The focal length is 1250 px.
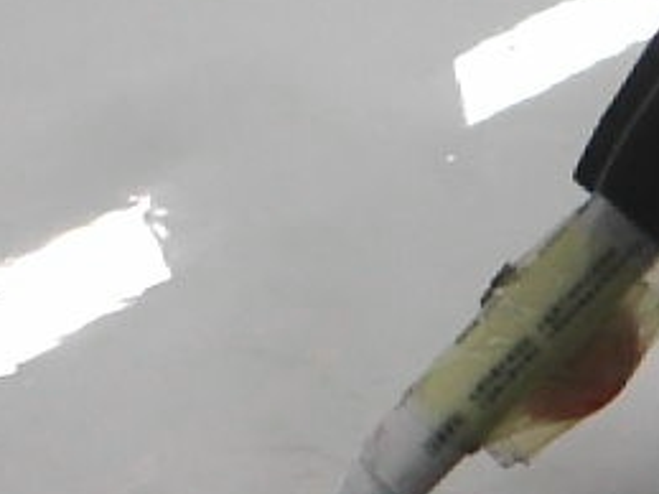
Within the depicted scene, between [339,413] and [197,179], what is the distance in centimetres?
7.2

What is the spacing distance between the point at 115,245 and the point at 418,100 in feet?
0.362

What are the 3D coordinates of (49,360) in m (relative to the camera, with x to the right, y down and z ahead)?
(-0.062, 0.025, 0.278)

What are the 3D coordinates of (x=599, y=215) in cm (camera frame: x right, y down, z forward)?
(4.6, -0.5, 21.5)

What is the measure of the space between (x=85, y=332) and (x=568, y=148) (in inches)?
6.54

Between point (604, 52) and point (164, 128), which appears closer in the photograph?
point (164, 128)

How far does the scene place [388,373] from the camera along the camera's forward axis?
0.310 meters

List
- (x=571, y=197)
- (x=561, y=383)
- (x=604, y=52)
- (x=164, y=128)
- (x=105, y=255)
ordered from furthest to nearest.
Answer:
(x=604, y=52)
(x=571, y=197)
(x=164, y=128)
(x=105, y=255)
(x=561, y=383)

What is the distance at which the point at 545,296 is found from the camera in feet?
0.707

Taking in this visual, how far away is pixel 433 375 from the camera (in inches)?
8.69

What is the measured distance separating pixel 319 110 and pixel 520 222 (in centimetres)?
6.5

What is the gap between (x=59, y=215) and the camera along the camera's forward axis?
30.1 centimetres

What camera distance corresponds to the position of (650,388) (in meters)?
0.337

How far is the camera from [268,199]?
32.7 centimetres

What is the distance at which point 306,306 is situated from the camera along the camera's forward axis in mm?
312

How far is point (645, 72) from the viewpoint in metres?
0.230

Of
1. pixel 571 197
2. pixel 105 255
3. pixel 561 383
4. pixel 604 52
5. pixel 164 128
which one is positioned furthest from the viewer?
pixel 604 52

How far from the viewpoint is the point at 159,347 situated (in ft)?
0.951

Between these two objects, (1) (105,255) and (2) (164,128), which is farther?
(2) (164,128)

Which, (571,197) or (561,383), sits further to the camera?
(571,197)

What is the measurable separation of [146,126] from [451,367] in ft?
0.451

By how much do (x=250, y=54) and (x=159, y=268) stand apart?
0.080 m

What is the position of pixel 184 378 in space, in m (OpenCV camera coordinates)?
(-0.034, 0.030, 0.288)
